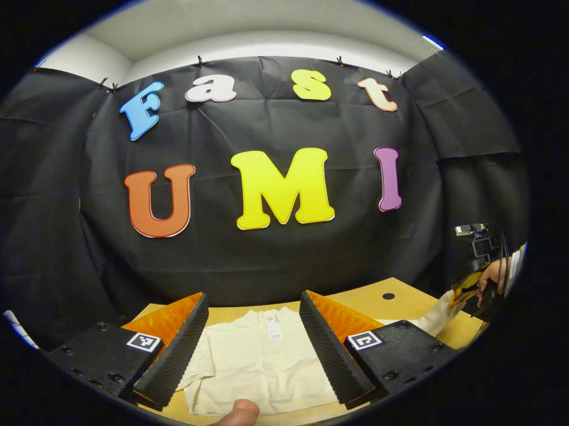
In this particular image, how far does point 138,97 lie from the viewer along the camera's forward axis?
0.519 m

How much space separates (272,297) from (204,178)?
0.528m

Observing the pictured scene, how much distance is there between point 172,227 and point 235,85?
0.694 m

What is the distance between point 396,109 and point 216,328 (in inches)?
52.85

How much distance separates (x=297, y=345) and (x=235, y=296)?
31.0 centimetres

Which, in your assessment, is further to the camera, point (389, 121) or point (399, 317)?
point (389, 121)

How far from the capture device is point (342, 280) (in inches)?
26.00

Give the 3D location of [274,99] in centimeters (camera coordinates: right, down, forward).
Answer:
(-1.9, -51.5, 62.8)

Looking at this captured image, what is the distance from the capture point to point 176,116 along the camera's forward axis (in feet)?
1.859

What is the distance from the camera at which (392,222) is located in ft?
2.277

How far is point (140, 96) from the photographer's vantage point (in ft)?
1.710

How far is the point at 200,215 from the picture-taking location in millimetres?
577

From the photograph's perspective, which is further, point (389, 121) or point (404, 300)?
point (389, 121)

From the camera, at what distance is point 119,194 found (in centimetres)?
51.5

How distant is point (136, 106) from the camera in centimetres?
52.1

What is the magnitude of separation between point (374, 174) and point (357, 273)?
44.1cm

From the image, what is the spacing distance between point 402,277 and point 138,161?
1259 millimetres

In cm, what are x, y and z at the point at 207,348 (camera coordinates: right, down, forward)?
(-18.6, 41.2, 35.0)

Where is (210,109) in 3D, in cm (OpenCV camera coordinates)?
(-26.5, -45.5, 58.3)

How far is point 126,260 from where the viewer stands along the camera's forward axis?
0.511 metres
